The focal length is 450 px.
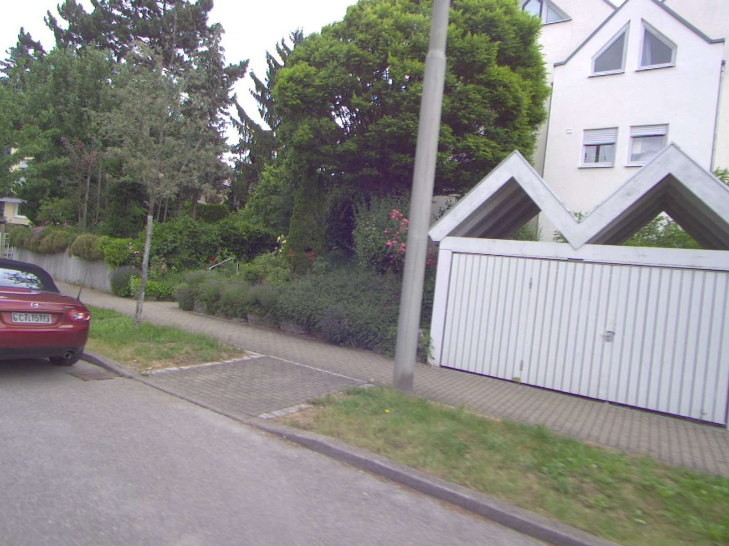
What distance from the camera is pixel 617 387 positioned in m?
6.71

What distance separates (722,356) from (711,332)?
34 centimetres

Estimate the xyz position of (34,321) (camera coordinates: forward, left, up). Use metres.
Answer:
(5.01, 3.62, -0.52)

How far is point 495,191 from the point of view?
7.91 meters

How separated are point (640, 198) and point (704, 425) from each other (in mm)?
3249

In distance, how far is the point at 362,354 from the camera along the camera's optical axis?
28.6 ft

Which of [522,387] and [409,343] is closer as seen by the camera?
[409,343]

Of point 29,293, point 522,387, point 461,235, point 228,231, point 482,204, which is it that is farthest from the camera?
point 228,231

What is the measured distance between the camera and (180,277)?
14877 mm

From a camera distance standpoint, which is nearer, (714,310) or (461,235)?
(714,310)

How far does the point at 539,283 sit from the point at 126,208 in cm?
1403

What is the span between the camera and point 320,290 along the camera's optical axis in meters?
10.3

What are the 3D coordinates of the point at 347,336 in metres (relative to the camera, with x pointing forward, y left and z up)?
(9.20, 0.34, -1.27)

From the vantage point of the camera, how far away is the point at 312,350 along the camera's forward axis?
8537mm

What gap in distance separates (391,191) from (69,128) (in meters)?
15.0

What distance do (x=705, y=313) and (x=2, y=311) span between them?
8637 millimetres

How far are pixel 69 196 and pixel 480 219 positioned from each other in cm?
1838

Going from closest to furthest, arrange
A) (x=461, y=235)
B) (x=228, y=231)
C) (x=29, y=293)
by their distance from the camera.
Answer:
(x=29, y=293) → (x=461, y=235) → (x=228, y=231)

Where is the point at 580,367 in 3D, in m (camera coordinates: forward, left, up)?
(6.98, -3.42, -1.44)

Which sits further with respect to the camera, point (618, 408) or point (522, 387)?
point (522, 387)

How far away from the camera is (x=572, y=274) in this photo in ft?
23.6

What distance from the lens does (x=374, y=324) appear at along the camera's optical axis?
898 cm

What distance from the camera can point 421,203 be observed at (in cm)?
589
